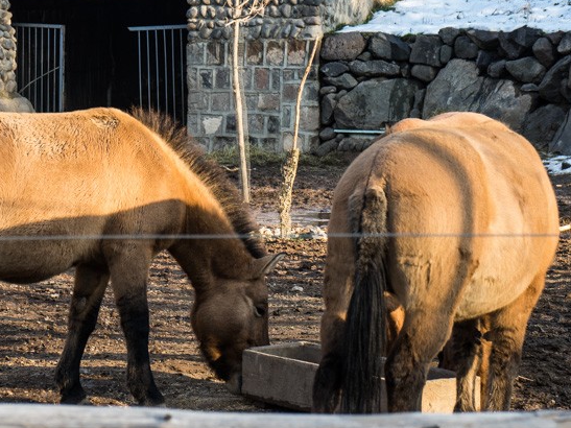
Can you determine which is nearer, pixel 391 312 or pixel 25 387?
pixel 391 312

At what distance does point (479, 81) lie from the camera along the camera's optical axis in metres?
16.0

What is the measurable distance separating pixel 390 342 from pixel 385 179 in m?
0.75

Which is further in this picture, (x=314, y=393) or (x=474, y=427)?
(x=314, y=393)

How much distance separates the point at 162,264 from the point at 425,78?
8.52 metres

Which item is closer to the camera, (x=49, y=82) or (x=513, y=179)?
(x=513, y=179)

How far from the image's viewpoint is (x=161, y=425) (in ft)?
7.75

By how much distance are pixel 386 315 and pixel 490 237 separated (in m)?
0.60

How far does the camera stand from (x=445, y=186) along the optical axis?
401 cm

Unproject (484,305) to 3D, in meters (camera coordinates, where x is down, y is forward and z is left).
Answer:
(0.39, 4.35, -0.84)

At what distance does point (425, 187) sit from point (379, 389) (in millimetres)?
794

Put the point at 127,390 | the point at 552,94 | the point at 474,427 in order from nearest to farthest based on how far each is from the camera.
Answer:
the point at 474,427
the point at 127,390
the point at 552,94

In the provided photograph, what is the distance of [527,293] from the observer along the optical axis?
487 cm

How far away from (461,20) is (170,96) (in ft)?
21.5

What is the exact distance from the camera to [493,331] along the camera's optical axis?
4843 millimetres

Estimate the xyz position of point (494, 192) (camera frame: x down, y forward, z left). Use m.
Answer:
(-0.09, 4.30, -0.87)

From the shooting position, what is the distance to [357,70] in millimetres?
16347

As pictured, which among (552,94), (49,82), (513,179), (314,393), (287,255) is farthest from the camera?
(49,82)

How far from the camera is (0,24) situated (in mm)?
16257

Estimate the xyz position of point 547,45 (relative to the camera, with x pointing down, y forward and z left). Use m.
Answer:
(-2.55, 15.65, -3.95)

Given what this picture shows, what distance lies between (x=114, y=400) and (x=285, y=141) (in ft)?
36.4

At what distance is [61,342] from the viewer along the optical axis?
6.52m

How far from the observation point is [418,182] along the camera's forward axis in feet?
12.9
